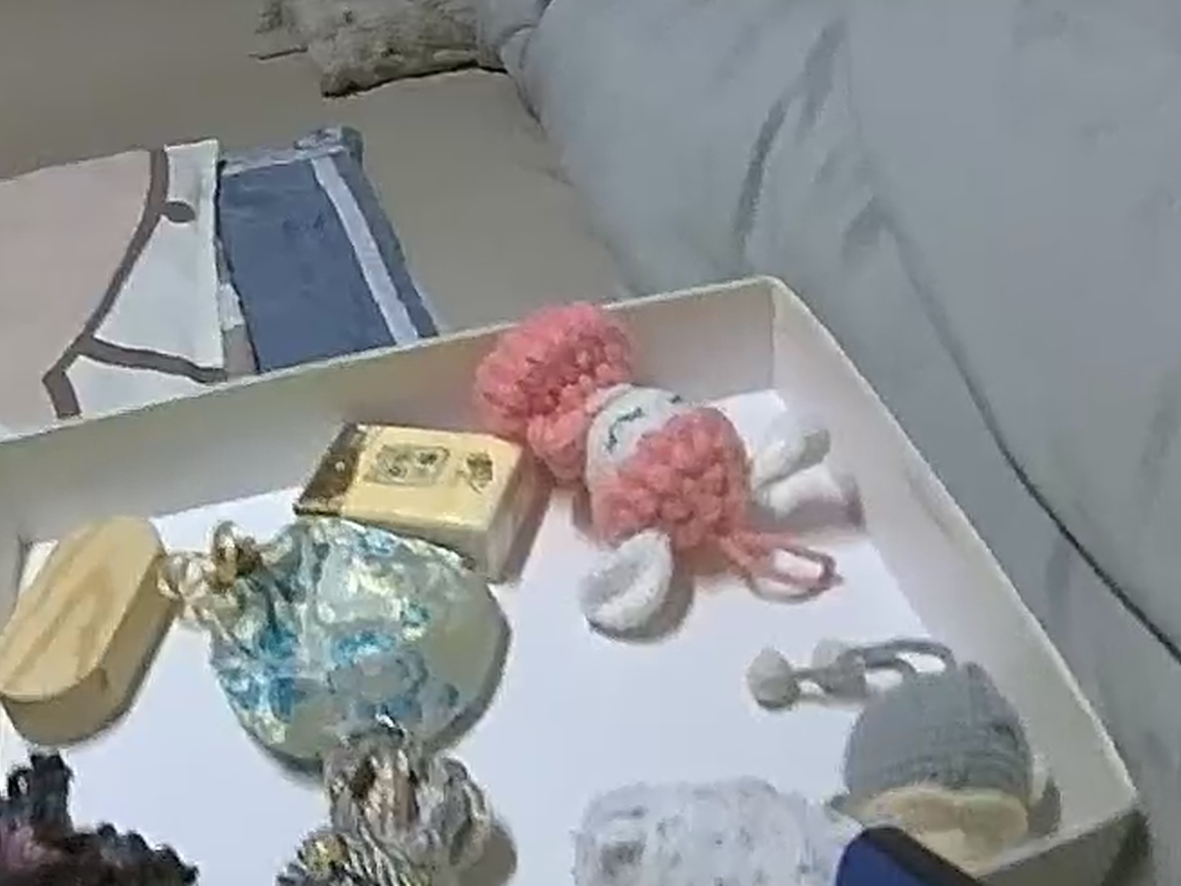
How long is the small gold box near (460, 489), measured along its longest visible side? Tell me briefly.
Maybe 3.1 inches.
In this picture, how far from the camera is the shallow white cardboard box near (590, 710)? Tell me briefly.
Maybe 15.9 inches.
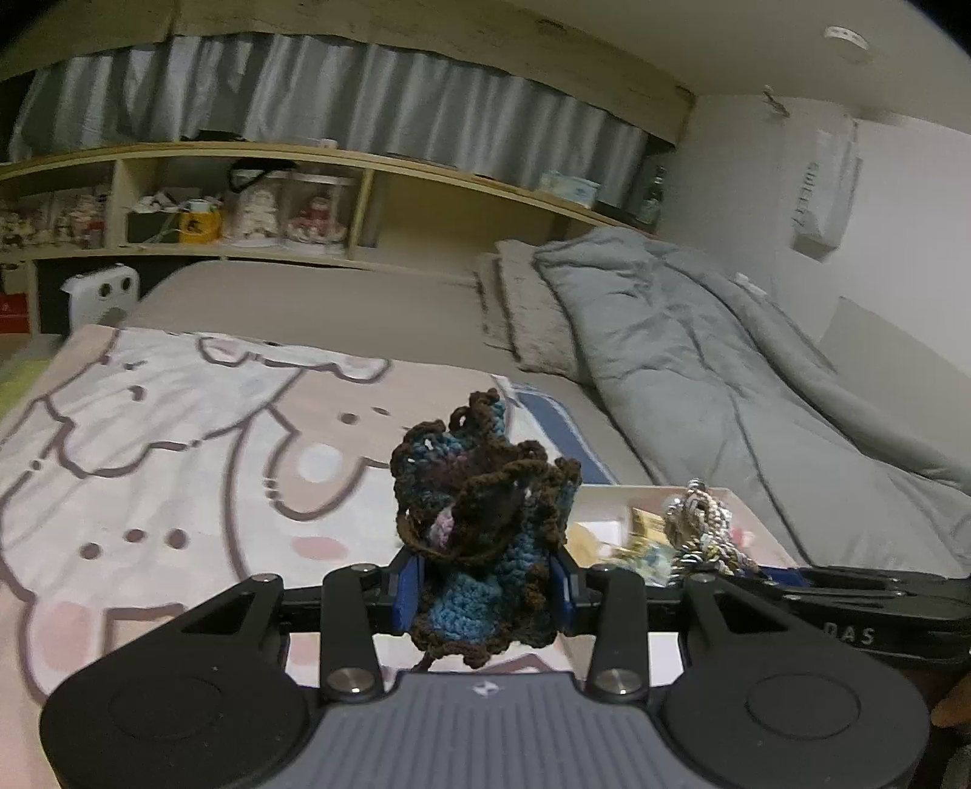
In this picture, how far from the camera is the pillow near (541, 335)? Tell me briefly.
Maybe 35.0 inches.
